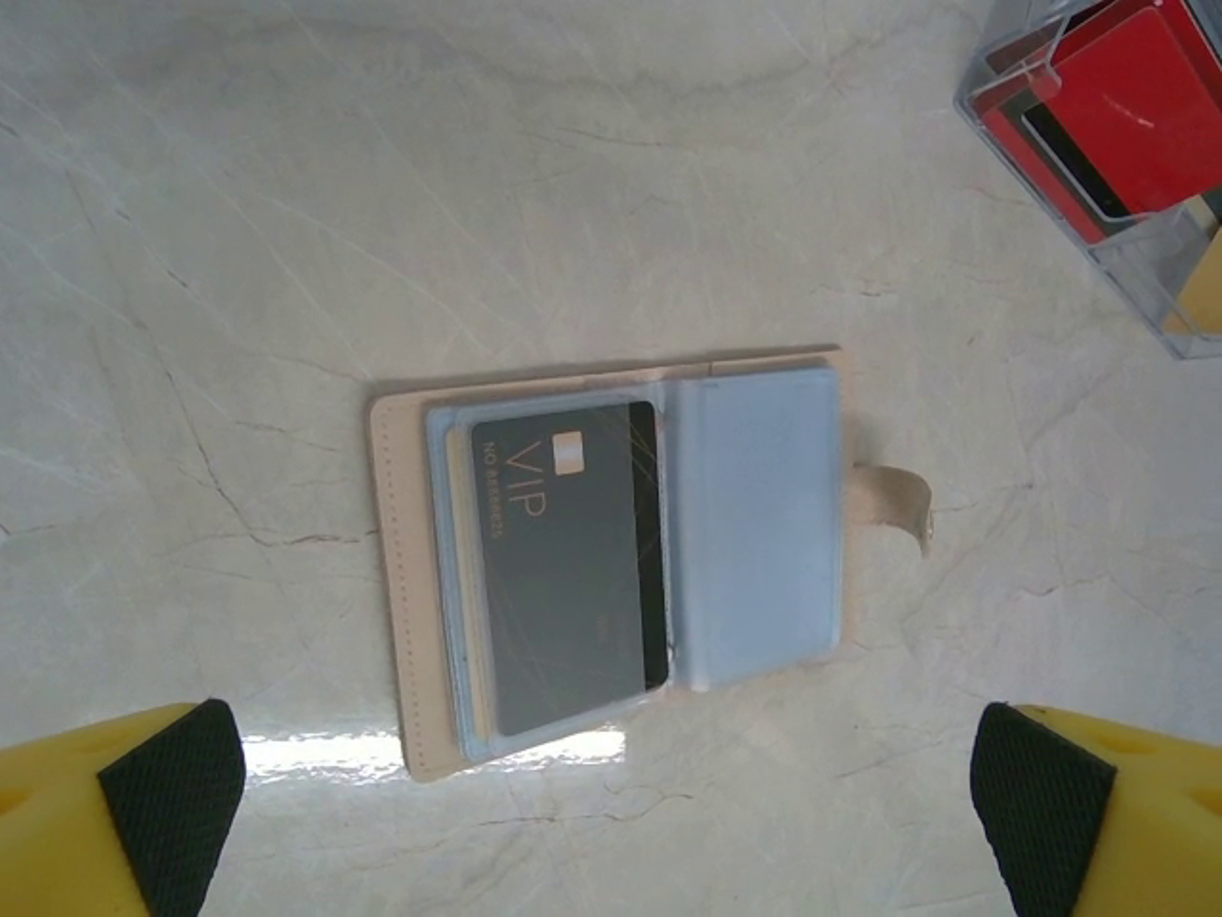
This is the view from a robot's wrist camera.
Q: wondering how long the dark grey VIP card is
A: About 8.5 cm, I think.
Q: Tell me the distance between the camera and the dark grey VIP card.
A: I'd estimate 20.1 cm.
